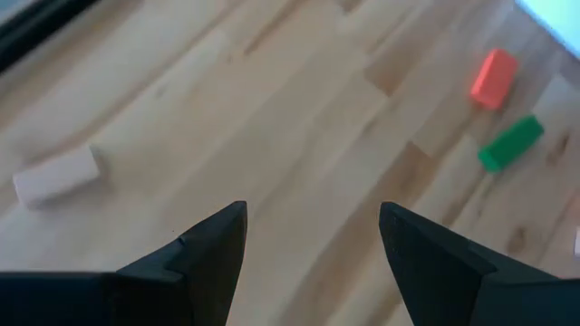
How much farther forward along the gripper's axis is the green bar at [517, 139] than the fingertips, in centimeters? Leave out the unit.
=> 20.4
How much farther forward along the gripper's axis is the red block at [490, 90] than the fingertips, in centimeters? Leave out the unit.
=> 22.7
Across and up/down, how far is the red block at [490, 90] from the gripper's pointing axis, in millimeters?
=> 203 right, 25 up
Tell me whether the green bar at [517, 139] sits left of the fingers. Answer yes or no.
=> no
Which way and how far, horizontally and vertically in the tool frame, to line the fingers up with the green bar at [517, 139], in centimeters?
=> 22.8 right, 2.4 down
